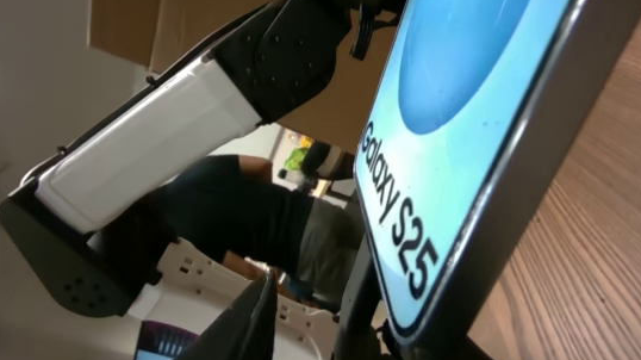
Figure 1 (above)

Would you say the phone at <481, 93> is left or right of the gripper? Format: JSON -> {"estimate": "right"}
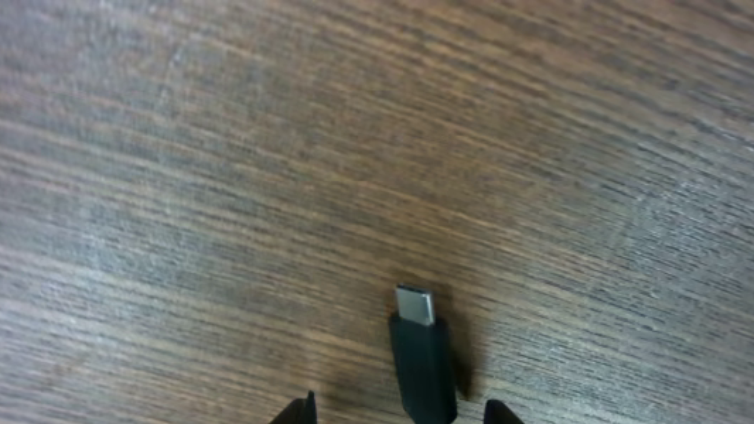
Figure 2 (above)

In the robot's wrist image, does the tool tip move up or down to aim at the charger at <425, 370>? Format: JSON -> {"estimate": "up"}
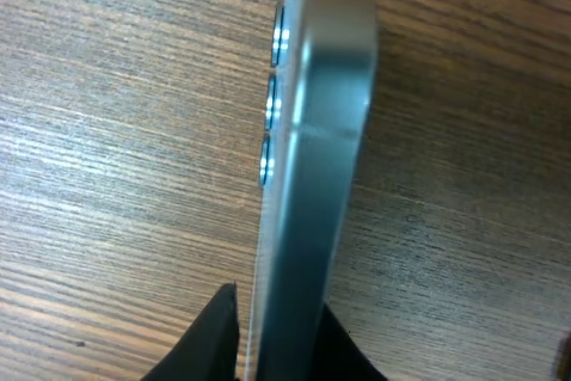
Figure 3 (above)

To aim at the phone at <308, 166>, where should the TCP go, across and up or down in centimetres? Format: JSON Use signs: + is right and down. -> {"right_cm": 1, "down_cm": -5}
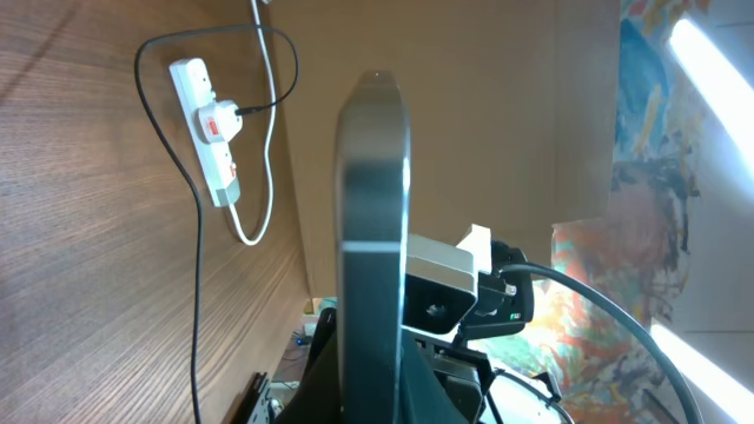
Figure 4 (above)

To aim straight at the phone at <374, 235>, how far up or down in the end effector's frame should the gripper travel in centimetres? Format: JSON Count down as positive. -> {"down_cm": -5}
